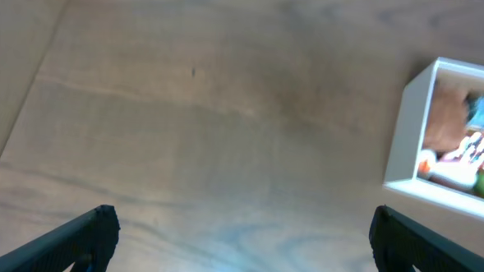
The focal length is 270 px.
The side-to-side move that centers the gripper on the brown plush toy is 30.3 centimeters to the right.
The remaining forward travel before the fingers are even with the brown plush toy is 27.2 centimeters.
